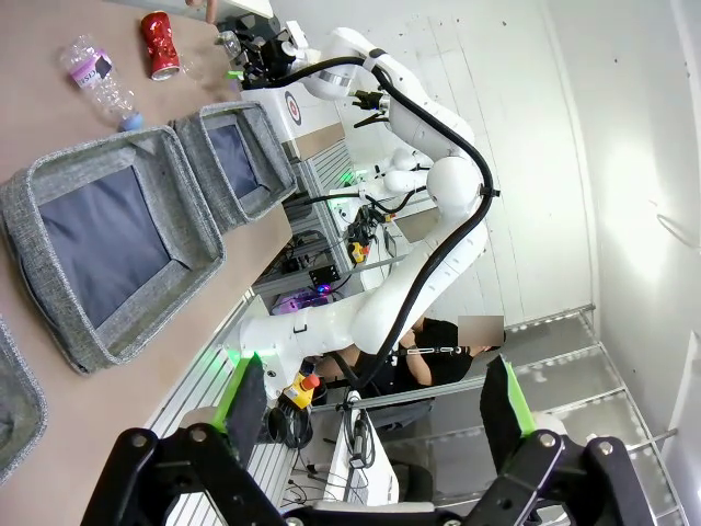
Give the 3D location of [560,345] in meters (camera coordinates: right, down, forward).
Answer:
(1.953, 0.737, 3.407)

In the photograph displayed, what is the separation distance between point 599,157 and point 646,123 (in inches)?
30.87

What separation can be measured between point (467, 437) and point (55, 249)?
3.200m

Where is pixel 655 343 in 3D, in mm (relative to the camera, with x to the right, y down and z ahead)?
(2355, 590, 2454)

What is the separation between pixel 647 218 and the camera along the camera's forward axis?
7.576 feet

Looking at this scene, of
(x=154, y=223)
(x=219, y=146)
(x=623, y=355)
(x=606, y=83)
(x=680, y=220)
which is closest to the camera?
(x=154, y=223)

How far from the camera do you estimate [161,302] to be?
493mm

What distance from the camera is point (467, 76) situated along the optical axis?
2.905 metres

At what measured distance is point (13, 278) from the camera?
29.6 cm

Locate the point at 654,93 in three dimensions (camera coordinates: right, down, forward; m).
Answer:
(1.869, -1.091, 1.802)

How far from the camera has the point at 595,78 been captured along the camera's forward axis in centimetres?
241.9

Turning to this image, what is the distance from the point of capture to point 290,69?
0.816 meters

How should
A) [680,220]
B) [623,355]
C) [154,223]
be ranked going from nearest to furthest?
1. [154,223]
2. [680,220]
3. [623,355]

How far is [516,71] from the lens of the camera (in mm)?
2836

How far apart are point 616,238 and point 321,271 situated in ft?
8.146

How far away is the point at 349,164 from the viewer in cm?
269.0

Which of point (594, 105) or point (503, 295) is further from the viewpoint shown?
point (503, 295)

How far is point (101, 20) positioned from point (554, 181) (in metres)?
3.502

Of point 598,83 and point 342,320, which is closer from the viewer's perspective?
point 342,320

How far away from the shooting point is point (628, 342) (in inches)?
114.58

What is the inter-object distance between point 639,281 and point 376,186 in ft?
7.522

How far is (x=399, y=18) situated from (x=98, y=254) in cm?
313.6
